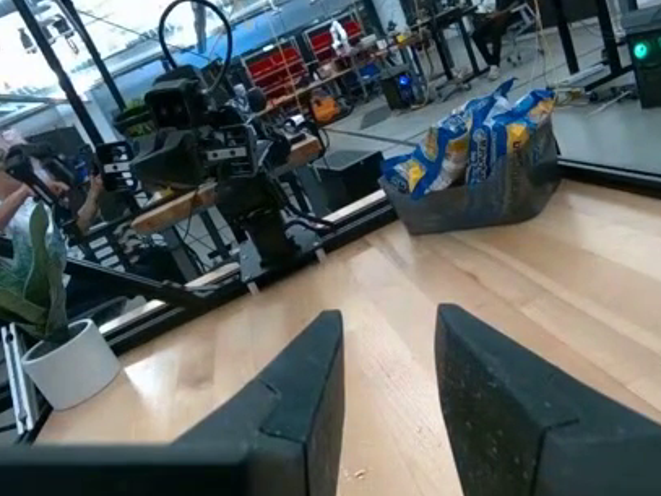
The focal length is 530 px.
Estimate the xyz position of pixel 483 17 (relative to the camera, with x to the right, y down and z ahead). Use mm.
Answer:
(1256, -1900, 4343)

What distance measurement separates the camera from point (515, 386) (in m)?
0.071

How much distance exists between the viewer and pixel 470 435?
8.3 centimetres

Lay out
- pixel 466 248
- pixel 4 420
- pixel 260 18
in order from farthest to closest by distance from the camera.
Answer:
pixel 260 18
pixel 4 420
pixel 466 248

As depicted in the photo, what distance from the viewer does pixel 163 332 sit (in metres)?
0.748

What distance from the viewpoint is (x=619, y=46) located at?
3.560 meters

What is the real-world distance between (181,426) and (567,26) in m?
4.073

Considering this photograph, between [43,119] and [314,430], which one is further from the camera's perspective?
[43,119]

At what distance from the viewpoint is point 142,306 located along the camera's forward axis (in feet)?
2.609

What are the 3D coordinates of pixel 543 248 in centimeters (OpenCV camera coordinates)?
(20.9, 0.0, 51.7)

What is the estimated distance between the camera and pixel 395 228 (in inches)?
28.85

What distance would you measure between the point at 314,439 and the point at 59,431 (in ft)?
2.093

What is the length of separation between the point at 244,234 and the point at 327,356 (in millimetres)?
712

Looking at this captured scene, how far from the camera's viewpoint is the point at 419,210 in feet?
2.138

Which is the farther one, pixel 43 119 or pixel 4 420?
pixel 43 119

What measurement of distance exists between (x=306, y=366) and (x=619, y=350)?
0.339m

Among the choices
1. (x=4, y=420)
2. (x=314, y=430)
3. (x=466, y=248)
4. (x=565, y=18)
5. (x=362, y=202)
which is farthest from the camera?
(x=565, y=18)

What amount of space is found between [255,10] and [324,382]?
196.94 inches

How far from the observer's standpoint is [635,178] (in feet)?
1.806

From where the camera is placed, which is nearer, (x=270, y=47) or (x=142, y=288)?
(x=142, y=288)

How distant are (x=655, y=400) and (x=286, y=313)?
40.5cm

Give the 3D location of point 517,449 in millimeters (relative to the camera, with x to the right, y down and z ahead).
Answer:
(24, 26, 67)

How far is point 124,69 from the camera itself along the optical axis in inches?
171.58
